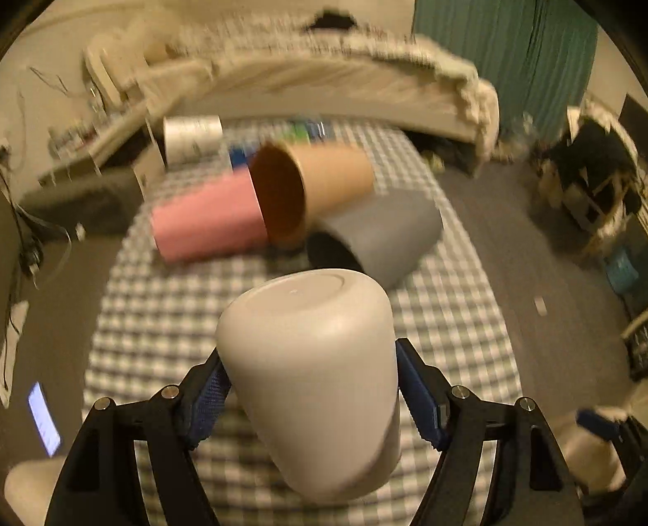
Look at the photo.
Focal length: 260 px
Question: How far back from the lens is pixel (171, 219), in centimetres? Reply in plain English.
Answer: Approximately 18.2 cm.

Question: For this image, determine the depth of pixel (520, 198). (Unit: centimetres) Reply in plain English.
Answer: Around 133.1 cm.

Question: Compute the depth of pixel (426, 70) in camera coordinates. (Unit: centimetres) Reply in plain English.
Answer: 86.6 cm or so.

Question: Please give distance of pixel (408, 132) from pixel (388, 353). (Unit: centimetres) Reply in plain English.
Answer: Straight line: 172.0 cm.

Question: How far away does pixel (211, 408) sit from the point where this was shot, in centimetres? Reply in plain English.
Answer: I'd say 7.4 cm.

